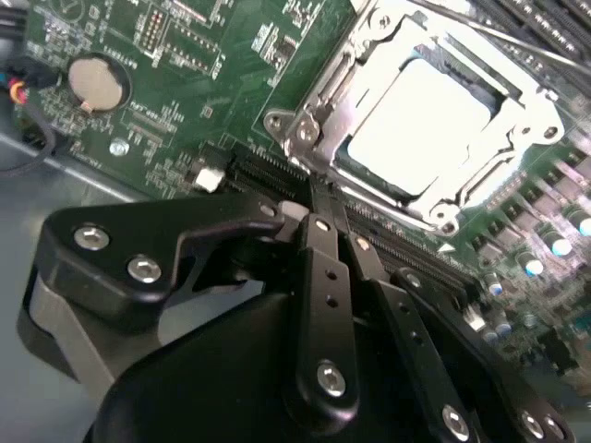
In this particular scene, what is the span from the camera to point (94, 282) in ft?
0.209

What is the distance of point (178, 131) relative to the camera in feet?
0.503

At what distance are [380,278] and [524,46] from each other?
9.6 centimetres

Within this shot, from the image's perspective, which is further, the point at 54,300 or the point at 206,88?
the point at 206,88

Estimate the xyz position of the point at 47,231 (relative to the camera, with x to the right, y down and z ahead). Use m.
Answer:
(-0.045, 0.002, 0.067)

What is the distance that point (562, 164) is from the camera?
150mm

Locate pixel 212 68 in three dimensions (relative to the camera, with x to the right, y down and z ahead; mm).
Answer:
(-31, -57, 138)

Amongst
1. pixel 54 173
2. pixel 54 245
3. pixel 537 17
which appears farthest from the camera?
pixel 54 173

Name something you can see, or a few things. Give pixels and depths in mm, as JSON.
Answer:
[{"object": "cpu cover", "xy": [369, 65], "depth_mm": 128}]

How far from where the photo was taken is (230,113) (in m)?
0.148

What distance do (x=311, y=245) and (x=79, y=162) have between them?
0.121 meters

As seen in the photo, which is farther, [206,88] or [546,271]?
[546,271]

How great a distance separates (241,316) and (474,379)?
6.1cm

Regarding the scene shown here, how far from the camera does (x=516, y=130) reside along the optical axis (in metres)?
0.139

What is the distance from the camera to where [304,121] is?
0.142 meters

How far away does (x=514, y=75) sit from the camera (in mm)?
132

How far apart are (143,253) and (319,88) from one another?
92mm

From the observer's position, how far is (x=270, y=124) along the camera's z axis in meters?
0.149
